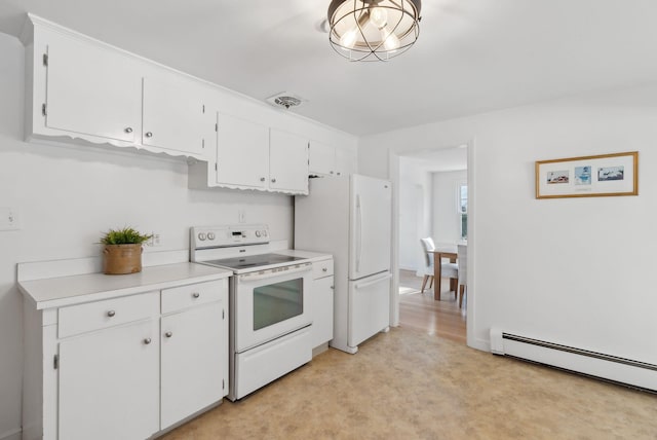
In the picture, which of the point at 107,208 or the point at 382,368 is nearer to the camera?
the point at 107,208

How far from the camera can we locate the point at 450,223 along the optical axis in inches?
271

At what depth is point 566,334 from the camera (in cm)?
263

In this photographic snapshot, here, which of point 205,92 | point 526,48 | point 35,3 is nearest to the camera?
point 35,3

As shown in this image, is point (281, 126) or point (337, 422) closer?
point (337, 422)

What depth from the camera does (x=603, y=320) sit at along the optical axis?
2.47 metres

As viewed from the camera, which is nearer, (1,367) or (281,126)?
(1,367)

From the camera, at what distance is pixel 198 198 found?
2543 millimetres

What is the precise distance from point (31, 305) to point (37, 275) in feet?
0.89

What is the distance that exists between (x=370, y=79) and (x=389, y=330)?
8.76 ft

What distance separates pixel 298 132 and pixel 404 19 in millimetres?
1853

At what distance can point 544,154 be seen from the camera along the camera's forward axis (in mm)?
2723

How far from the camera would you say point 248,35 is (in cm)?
173

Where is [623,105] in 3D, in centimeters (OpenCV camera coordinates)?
(229, -89, 239)

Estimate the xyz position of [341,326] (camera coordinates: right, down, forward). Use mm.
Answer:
(126, 1042, 3021)

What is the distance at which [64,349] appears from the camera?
141 cm

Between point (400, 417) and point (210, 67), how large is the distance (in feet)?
8.72

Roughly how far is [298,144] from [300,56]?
117cm

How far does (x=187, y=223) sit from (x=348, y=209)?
141cm

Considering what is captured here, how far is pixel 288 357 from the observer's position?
2.47m

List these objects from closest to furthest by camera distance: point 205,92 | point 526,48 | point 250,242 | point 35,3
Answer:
point 35,3, point 526,48, point 205,92, point 250,242

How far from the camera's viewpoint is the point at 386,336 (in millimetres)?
3383

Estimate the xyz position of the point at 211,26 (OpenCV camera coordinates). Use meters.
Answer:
(-0.63, -1.04, 1.66)
